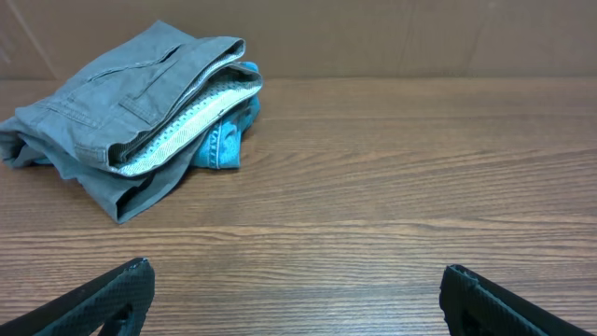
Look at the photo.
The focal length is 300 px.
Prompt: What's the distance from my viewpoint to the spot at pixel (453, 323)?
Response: 8.9 centimetres

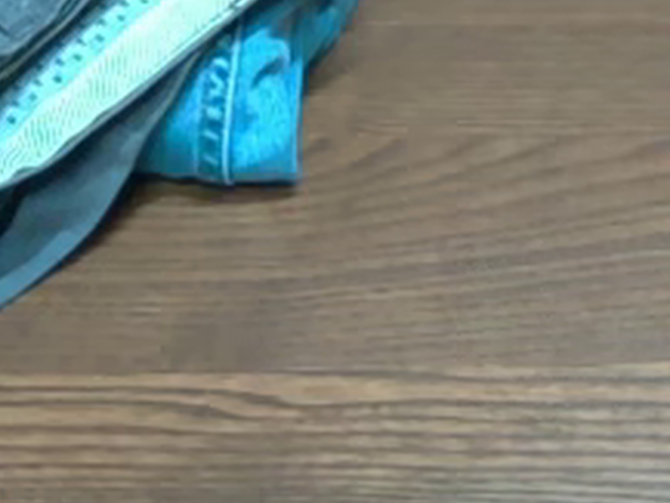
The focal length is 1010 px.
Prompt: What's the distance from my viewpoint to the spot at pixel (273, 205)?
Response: 38.2 centimetres

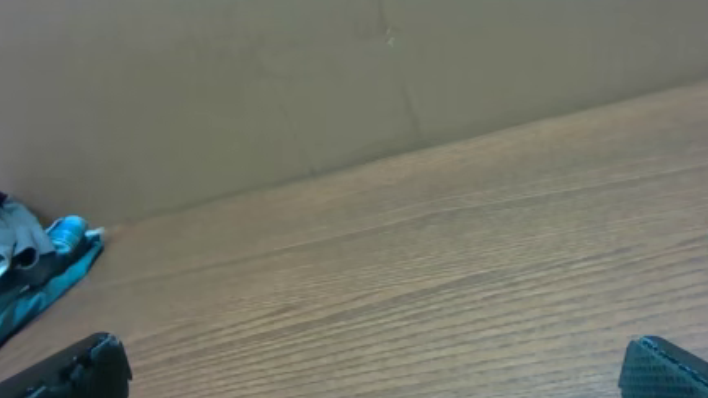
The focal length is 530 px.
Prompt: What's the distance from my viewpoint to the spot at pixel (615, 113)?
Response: 54.9 centimetres

